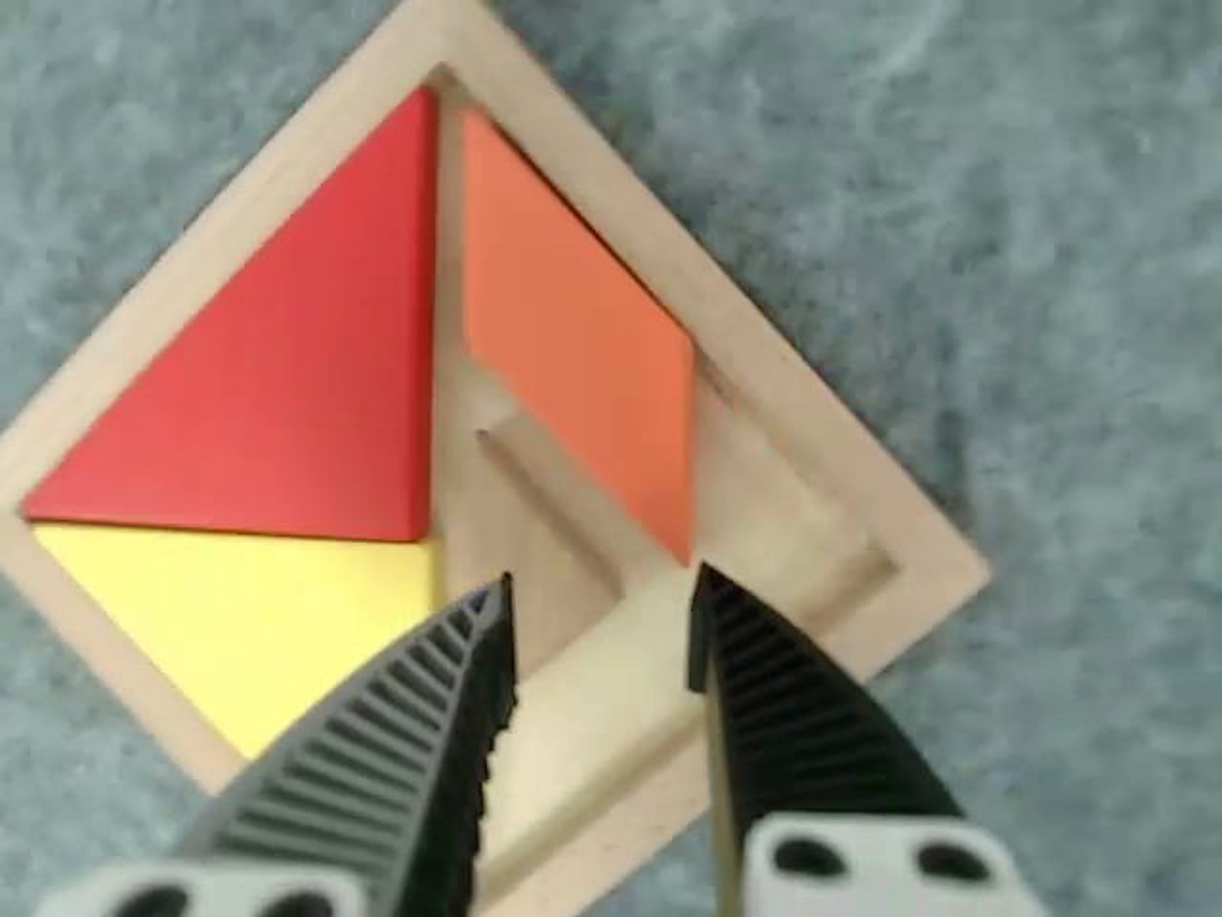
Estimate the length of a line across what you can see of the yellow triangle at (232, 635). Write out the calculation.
Actual span ~ 3.7 cm
Opposite edges: (227, 739), (237, 535)
Apparent span = sqrt((237 - 227)**2 + (739 - 535)**2) = 204 px
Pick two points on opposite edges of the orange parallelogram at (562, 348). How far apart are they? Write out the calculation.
Actual span ~ 2.7 cm
Opposite edges: (513, 394), (637, 280)
Apparent span = sqrt((637 - 513)**2 + (394 - 280)**2) = 168 px
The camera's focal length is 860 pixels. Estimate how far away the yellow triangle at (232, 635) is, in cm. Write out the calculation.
Depth = focal length * actual span / apparent span = 860 * 3.7 / 204 = 15.6 cm
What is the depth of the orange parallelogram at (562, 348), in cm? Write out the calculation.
Depth = focal length * actual span / apparent span = 860 * 2.7 / 168 = 13.8 cm
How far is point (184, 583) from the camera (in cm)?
14.8
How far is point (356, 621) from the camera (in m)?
0.145
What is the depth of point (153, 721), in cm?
15.5
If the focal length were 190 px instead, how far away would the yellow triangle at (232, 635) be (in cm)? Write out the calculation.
Depth = focal length * actual span / apparent span = 190 * 3.7 / 204 = 3.4 cm
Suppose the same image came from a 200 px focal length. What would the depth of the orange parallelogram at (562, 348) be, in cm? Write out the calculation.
Depth = focal length * actual span / apparent span = 200 * 2.7 / 168 = 3.2 cm
